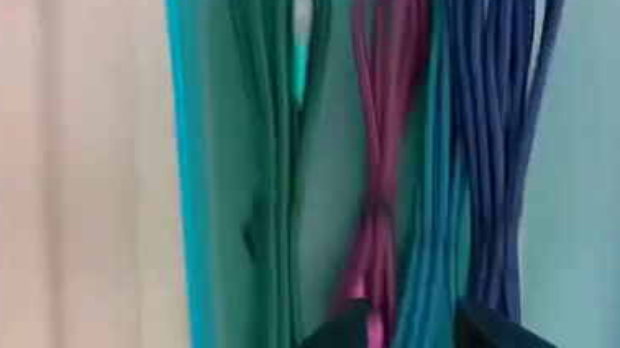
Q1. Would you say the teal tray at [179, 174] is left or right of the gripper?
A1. Left, no doubt.

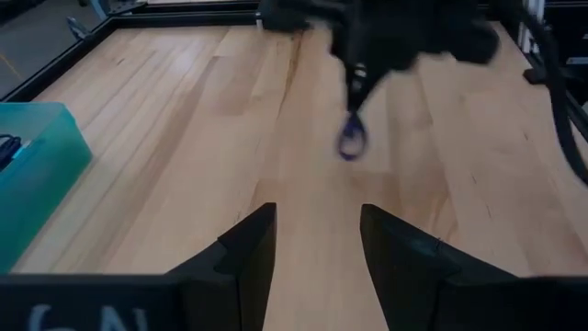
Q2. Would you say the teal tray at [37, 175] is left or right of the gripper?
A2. Left, no doubt.

